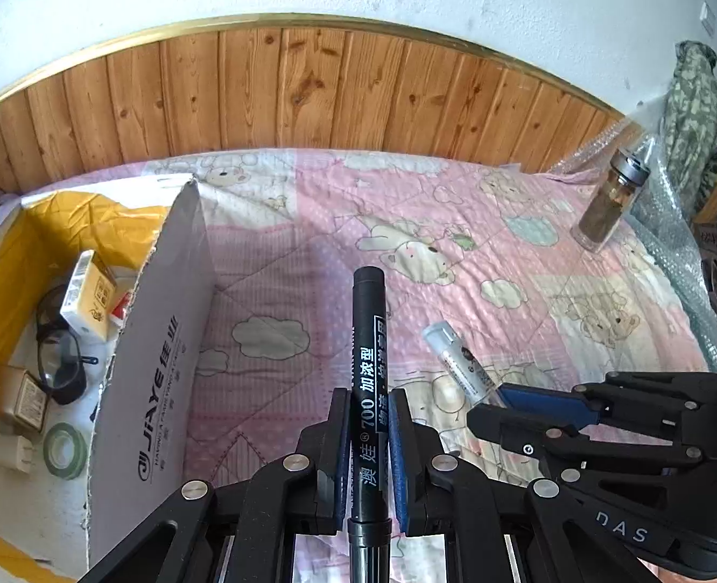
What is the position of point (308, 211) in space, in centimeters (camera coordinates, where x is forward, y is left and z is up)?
(39.8, 6.2, 9.9)

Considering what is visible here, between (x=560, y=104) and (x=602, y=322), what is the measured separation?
45.3 cm

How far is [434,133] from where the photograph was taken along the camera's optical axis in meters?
0.539

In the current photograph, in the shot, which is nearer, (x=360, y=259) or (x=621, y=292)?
(x=360, y=259)

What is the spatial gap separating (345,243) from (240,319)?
0.146m

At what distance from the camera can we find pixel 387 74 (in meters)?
0.443

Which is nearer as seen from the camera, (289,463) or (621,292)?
(289,463)

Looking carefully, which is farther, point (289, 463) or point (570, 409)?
point (570, 409)

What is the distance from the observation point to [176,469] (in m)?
0.176

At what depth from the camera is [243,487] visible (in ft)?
0.232

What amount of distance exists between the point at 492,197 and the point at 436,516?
53.3 centimetres

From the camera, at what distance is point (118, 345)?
0.123 m

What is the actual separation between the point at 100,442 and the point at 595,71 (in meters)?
0.867

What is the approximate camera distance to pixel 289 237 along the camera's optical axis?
1.186 feet

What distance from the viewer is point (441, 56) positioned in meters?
0.424

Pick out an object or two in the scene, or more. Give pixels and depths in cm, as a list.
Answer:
- black marker (367, 386): 11.7 cm
- cardboard box (155, 364): 16.2 cm
- quilt (285, 257): 34.5 cm

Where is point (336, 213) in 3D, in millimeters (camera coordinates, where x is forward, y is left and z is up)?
(400, 27, 96)

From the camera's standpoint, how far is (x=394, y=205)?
1.444 feet
